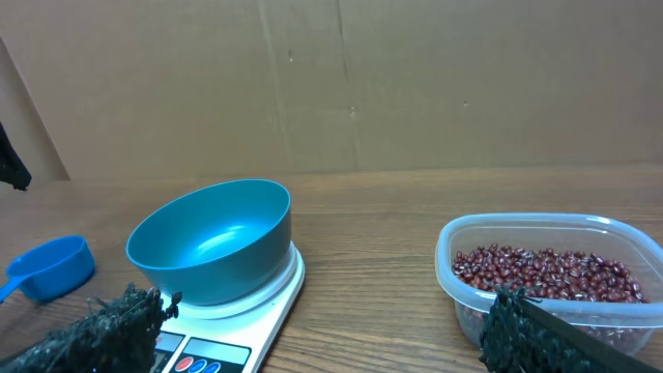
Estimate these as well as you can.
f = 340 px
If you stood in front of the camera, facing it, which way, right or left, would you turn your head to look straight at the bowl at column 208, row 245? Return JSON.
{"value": "right"}
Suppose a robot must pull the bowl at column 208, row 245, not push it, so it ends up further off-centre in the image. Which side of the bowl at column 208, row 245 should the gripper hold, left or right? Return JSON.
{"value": "left"}
